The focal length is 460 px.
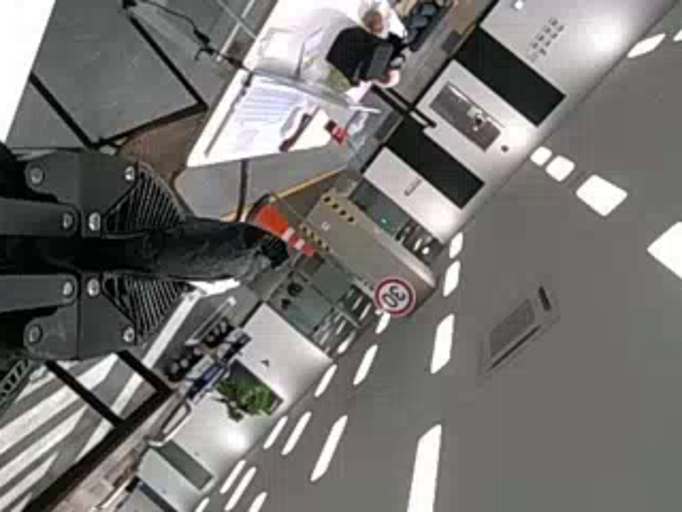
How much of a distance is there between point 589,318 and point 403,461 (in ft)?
6.856

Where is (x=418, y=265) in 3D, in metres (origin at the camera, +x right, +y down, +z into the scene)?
(1.325, 0.164, 7.957)

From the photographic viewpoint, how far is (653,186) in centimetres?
388.6

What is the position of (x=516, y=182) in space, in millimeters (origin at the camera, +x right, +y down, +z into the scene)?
(3153, -1326, 8341)

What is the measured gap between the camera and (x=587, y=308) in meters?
3.433

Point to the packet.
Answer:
[214,248]

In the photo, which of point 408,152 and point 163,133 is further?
point 408,152

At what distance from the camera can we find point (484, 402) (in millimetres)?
3756

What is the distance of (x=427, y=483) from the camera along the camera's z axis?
3582 millimetres

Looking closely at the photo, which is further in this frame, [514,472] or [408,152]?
[408,152]

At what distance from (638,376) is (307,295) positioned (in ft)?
25.825

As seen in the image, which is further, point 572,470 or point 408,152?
point 408,152

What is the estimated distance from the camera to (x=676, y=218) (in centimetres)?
325.6

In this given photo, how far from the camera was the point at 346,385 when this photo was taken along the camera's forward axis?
333.91 inches

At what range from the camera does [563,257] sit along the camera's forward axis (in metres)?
4.402

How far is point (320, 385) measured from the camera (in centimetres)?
1013.9

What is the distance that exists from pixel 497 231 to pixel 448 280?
3.585ft

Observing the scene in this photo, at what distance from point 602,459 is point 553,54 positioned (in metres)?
7.749
